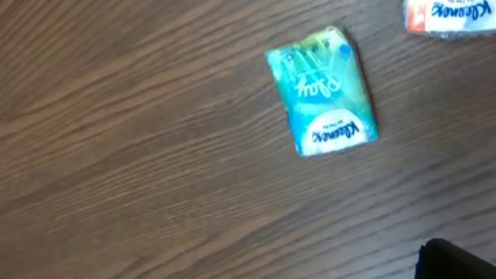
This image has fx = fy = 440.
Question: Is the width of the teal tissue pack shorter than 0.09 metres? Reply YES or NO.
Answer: YES

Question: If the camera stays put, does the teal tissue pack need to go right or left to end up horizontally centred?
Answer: left

